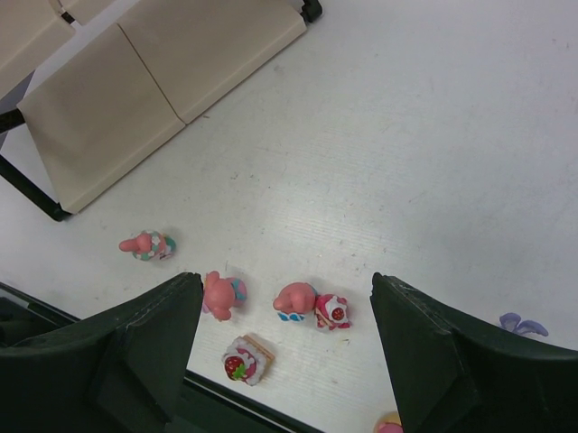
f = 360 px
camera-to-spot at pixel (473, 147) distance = 427 mm
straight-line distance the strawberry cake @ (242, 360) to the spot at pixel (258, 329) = 65 mm
